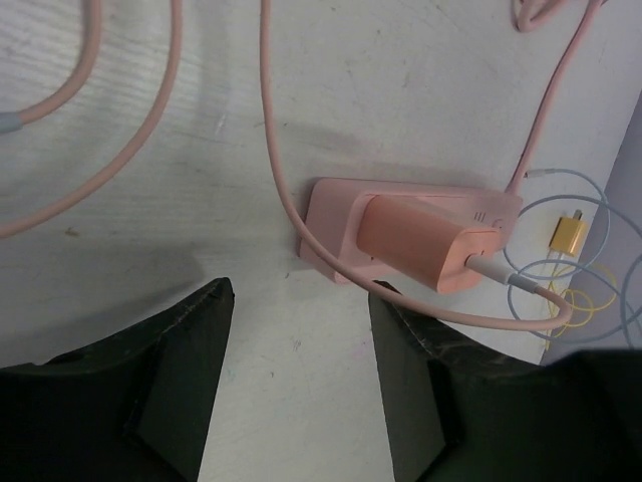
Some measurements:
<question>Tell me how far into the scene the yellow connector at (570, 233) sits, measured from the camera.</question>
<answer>The camera is 19.2 inches from the yellow connector at (570, 233).</answer>
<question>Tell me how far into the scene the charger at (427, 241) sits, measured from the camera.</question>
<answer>The camera is 5.7 inches from the charger at (427, 241).</answer>
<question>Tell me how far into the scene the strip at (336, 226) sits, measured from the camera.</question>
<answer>The camera is 6.4 inches from the strip at (336, 226).</answer>
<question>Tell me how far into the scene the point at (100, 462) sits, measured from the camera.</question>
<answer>The camera is 2.6 inches from the point at (100, 462).</answer>
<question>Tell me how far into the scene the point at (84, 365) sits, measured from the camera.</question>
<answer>The camera is 2.7 inches from the point at (84, 365).</answer>
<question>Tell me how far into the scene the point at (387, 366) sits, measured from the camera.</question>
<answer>The camera is 4.4 inches from the point at (387, 366).</answer>
